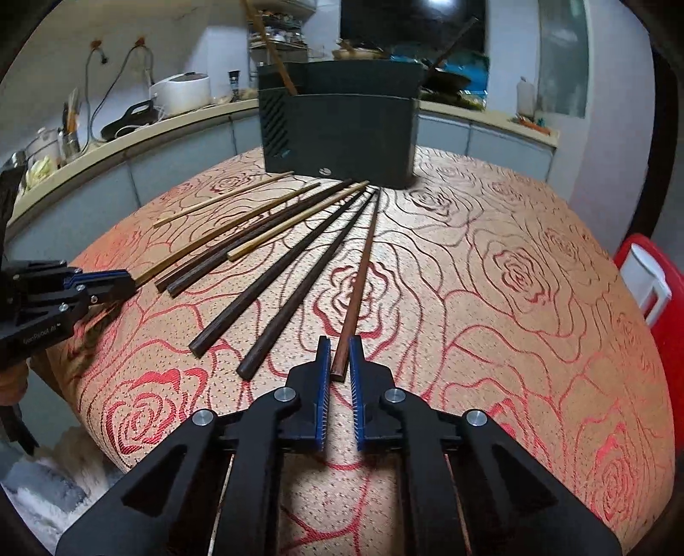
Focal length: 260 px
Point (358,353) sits 10.9 centimeters from the camera.
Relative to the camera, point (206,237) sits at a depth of 21.5 centimeters.
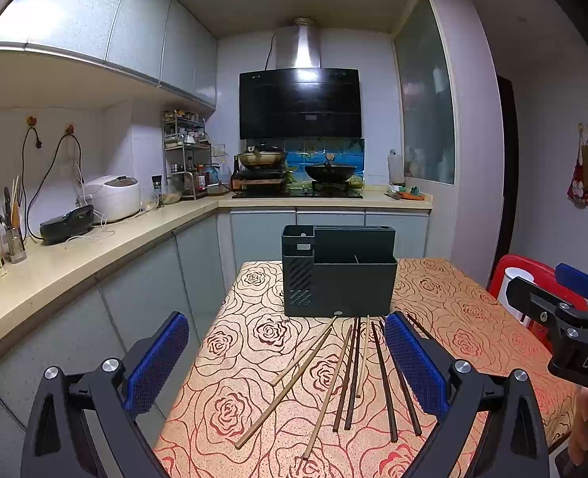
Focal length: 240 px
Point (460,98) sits 77.9 centimeters from the camera.
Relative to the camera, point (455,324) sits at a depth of 38.9 centimeters.
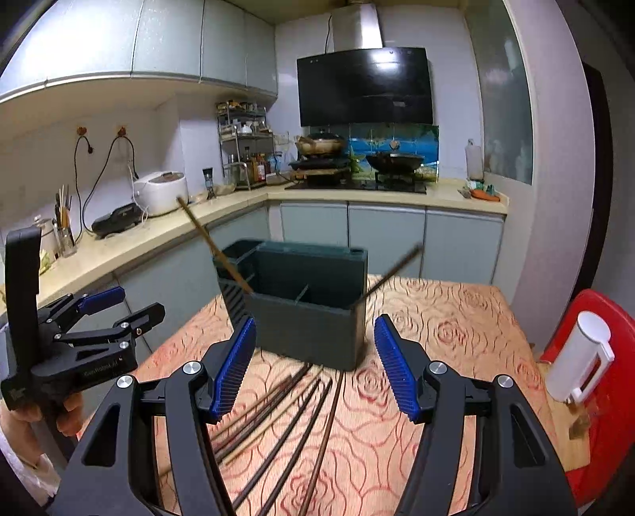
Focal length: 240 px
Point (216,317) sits 46.6 centimeters from the camera.
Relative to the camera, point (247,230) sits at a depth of 116.3 centimeters.
